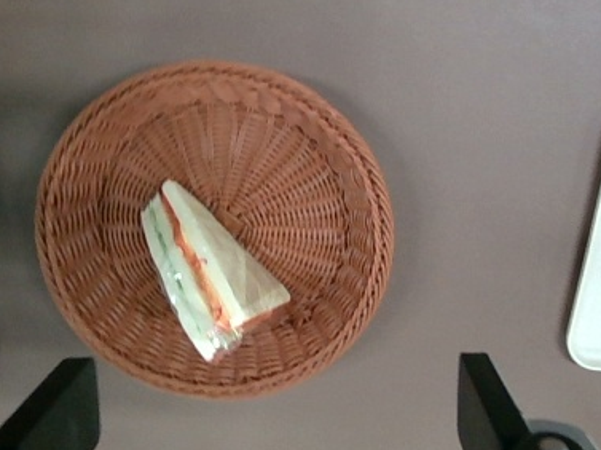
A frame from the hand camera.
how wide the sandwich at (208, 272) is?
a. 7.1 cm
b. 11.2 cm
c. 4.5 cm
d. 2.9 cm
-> a. 7.1 cm
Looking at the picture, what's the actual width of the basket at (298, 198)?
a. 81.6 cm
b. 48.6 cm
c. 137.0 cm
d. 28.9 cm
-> d. 28.9 cm
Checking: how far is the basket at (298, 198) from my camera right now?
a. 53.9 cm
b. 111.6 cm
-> a. 53.9 cm
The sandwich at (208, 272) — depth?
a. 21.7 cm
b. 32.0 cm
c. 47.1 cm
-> c. 47.1 cm
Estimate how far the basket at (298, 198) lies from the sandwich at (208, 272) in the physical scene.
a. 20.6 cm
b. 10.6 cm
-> b. 10.6 cm
